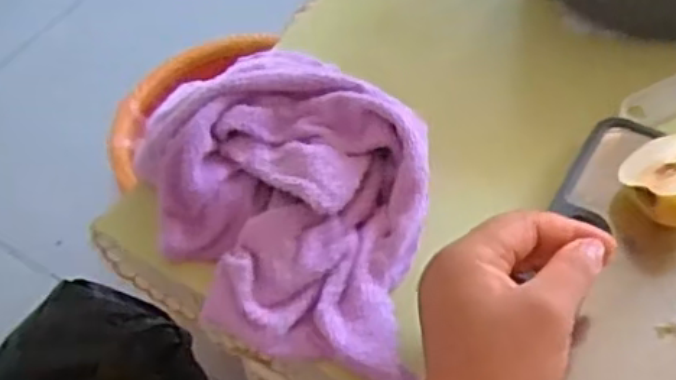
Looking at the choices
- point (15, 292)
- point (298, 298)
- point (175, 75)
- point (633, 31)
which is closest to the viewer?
point (298, 298)

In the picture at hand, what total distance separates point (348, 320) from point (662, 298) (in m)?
0.17

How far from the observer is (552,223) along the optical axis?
1.254 feet

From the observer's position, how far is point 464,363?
0.34m

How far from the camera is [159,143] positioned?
0.49m

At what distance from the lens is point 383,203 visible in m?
0.48

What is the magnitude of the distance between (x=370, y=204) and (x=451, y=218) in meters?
0.09

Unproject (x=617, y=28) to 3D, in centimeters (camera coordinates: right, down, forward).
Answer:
(19.2, -11.1, 56.0)

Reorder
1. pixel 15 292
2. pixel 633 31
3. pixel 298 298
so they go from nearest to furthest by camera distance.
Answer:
1. pixel 298 298
2. pixel 633 31
3. pixel 15 292

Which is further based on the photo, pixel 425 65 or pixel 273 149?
pixel 425 65

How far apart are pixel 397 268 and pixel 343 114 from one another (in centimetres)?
9.4

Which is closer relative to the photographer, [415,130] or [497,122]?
[415,130]

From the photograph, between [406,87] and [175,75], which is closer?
[406,87]

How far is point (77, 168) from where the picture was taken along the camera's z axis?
1.74m

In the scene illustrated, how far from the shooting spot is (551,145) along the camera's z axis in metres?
0.55

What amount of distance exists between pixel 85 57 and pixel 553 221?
1547mm

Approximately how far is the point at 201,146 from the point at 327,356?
0.14m

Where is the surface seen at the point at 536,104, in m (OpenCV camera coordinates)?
(0.137, -0.059, 0.566)

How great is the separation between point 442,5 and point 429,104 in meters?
0.08

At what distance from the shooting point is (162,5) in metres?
1.84

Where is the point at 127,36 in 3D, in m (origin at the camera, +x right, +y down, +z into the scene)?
(-0.450, -0.329, 1.806)

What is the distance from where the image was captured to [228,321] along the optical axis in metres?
0.47

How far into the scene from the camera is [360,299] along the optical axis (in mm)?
450
